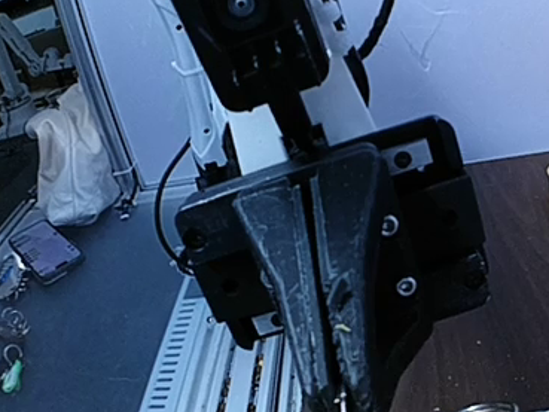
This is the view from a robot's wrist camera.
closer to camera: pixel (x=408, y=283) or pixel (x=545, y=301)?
pixel (x=408, y=283)

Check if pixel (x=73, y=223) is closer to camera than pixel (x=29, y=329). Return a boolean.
false

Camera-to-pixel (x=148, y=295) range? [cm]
60.5 cm

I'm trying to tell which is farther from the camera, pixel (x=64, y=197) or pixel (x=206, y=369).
pixel (x=64, y=197)

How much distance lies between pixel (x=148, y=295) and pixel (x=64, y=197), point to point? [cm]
26.1 cm

